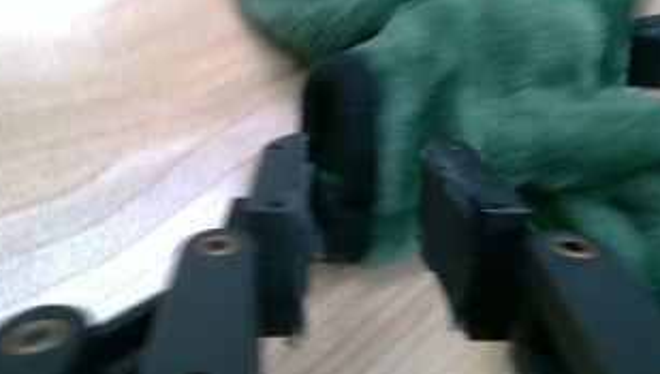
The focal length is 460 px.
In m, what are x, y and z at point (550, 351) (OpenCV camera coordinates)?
(0.031, 0.023, 0.067)

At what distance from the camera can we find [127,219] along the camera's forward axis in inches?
4.30

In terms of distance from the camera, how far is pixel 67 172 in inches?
4.26

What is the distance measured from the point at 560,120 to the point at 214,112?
10.4 cm

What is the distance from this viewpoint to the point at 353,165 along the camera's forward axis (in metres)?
0.104

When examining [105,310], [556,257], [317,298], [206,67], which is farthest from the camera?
[206,67]

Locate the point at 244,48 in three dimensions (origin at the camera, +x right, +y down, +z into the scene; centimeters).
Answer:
(-2.9, -4.7, 15.3)

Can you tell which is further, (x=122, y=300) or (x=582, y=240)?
(x=122, y=300)

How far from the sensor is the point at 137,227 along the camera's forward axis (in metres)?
0.110

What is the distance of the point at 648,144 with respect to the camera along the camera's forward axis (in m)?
0.138

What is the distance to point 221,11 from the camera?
157 mm

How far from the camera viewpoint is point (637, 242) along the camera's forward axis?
0.138 meters

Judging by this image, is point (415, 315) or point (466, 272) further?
point (415, 315)

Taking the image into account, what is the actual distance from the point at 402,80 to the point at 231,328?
83 mm

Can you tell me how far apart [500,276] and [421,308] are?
2.44 inches

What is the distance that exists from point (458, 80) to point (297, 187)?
0.075 meters

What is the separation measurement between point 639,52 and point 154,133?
0.185 metres

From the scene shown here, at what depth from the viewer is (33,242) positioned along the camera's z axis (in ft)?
0.322

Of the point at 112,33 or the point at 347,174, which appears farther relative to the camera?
the point at 112,33

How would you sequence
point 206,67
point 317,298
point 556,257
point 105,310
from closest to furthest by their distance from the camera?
point 556,257
point 105,310
point 317,298
point 206,67

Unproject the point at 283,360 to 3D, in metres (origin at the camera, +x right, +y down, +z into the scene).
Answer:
(-0.011, 0.040, 0.110)

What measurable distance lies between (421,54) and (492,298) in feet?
0.258

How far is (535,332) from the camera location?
0.225 ft
